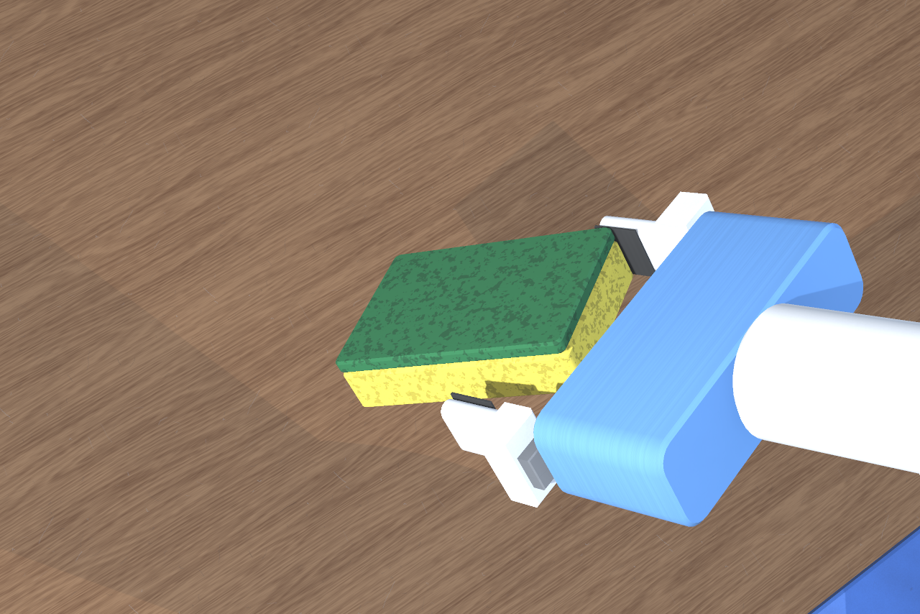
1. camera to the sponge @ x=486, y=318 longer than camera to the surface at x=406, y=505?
no
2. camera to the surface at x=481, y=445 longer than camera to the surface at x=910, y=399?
yes
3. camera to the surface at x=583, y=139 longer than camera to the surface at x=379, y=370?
yes
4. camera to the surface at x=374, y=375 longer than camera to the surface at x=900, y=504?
no
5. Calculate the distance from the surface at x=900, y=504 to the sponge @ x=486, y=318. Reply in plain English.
~130.3 centimetres
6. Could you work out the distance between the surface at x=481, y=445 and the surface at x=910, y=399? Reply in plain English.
About 15.2 centimetres apart.
